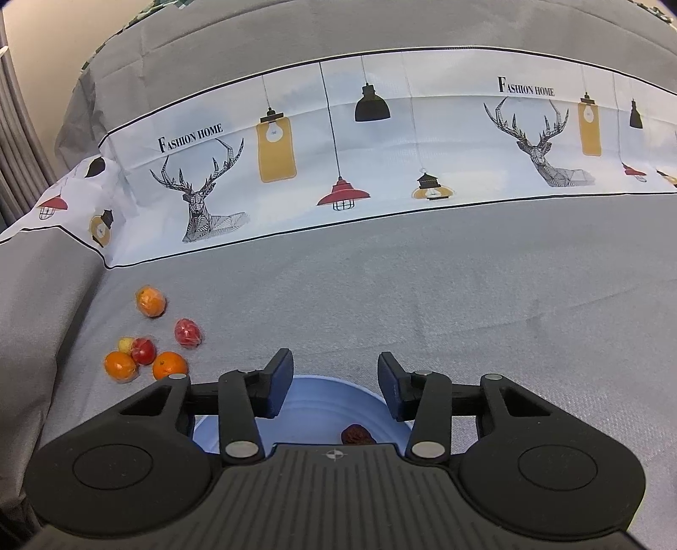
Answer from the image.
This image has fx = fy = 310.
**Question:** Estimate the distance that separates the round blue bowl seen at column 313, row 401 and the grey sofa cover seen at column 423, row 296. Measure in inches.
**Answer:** 6.0 in

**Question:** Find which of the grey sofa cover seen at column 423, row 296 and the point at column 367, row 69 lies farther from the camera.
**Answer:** the point at column 367, row 69

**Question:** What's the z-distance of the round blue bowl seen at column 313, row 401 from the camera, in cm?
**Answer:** 24.4 cm

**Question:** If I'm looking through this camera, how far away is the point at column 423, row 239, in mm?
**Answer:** 378 mm

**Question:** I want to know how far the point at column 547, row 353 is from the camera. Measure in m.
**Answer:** 0.236 m

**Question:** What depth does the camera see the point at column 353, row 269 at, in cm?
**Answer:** 36.4 cm

